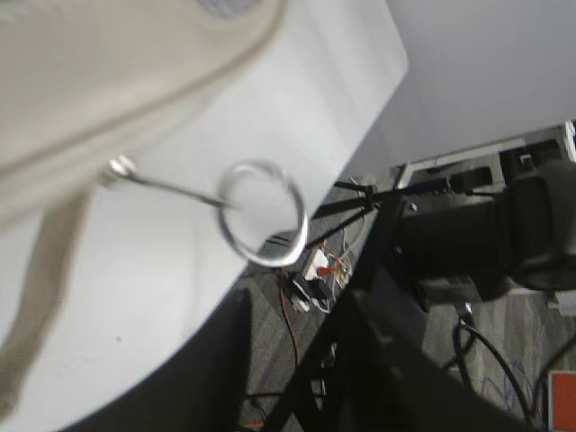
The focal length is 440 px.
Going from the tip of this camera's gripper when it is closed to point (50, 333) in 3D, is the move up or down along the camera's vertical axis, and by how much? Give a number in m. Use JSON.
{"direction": "down", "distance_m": 0.024}

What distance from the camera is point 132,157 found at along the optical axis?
9.94 inches

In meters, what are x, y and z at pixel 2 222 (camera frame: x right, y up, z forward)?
(-0.123, -0.009, 0.192)

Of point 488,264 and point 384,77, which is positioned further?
point 384,77

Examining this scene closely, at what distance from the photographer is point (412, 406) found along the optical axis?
0.225 ft

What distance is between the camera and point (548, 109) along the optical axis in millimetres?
669

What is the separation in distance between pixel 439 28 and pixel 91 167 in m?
0.57

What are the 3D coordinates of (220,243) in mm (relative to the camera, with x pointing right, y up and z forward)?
(-45, -28, 294)

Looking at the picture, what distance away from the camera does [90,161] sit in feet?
0.76

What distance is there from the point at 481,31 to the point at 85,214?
60.2cm

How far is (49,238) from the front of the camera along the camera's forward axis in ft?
0.69

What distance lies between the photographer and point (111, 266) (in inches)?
9.05

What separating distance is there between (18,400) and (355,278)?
29.0 cm

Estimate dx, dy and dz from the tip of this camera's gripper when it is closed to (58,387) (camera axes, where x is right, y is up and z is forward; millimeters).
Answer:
(-105, -48, 79)

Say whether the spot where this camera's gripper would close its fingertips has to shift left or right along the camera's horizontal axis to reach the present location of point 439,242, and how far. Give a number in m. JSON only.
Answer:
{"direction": "right", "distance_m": 0.142}

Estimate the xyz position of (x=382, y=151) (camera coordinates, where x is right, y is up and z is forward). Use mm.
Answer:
(182, 95, 848)

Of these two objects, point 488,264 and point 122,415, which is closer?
point 122,415

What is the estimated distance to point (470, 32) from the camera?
63.4 centimetres

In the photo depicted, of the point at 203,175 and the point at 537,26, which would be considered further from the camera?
the point at 537,26

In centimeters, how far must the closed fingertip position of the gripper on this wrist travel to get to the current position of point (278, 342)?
156.6

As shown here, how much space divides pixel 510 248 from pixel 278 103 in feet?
0.74

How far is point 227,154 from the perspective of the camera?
1.037 feet

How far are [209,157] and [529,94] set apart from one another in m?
0.56

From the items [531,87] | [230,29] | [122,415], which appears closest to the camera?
[122,415]

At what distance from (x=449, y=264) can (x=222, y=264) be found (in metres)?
0.23

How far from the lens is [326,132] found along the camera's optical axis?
43.6 centimetres

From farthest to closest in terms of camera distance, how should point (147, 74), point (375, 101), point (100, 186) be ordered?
point (375, 101) > point (147, 74) > point (100, 186)
